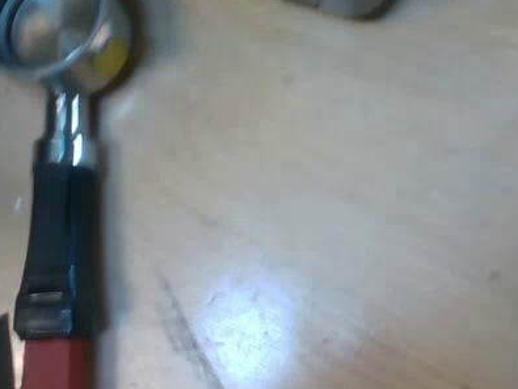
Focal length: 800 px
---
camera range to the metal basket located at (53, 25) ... 34.1 cm
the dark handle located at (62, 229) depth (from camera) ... 32.0 cm
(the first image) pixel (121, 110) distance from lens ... 34.8 cm
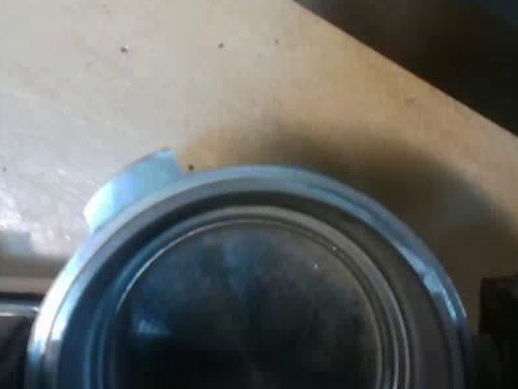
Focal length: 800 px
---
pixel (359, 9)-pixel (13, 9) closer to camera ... pixel (359, 9)
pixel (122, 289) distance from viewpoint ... 11.5 cm
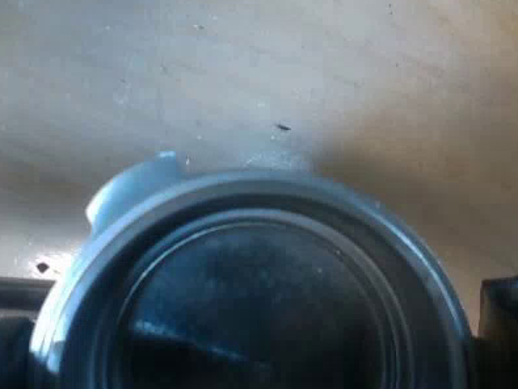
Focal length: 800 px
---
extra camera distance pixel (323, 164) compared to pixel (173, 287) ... 13.9 cm
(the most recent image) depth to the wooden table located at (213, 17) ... 26.0 cm
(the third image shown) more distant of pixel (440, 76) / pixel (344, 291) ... pixel (440, 76)
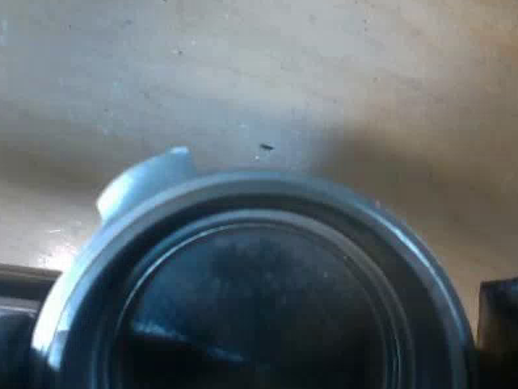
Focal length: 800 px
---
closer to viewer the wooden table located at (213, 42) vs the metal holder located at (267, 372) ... the metal holder
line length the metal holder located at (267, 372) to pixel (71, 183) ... 16.7 cm
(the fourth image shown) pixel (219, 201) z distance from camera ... 11.1 cm
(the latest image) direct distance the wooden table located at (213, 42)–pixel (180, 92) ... 2.0 cm
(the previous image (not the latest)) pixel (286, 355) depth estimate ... 11.8 cm
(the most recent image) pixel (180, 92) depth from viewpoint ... 26.3 cm
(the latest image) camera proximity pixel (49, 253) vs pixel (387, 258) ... pixel (387, 258)
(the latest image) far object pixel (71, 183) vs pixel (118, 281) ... pixel (71, 183)
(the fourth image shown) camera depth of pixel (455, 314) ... 11.1 cm
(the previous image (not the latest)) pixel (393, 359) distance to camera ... 11.8 cm
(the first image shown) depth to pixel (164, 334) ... 32.9 cm
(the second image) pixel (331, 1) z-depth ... 12.1 cm
